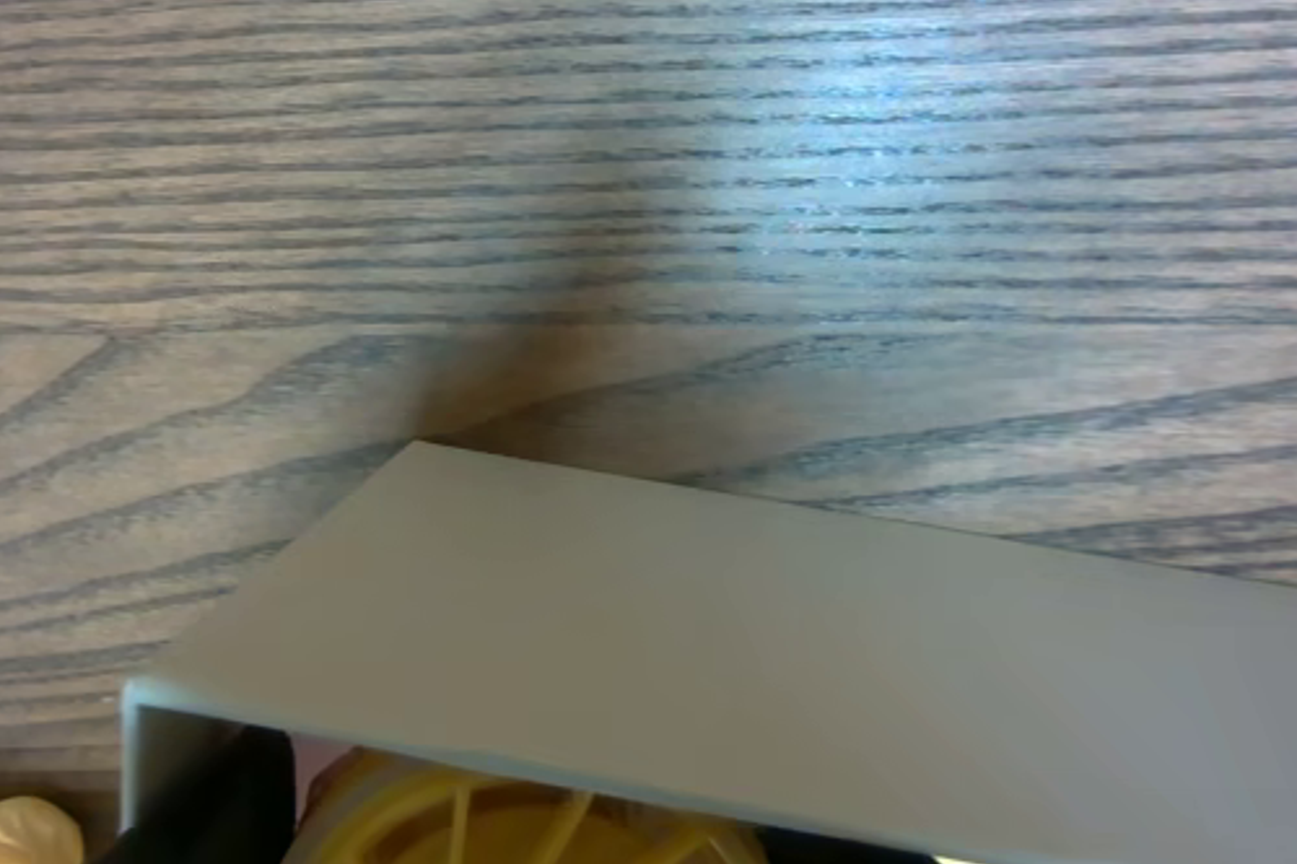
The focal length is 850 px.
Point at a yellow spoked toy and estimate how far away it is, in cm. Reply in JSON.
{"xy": [507, 854], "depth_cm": 7.3}
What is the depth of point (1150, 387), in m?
0.140
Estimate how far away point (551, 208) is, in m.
0.146
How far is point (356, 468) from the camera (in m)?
0.163
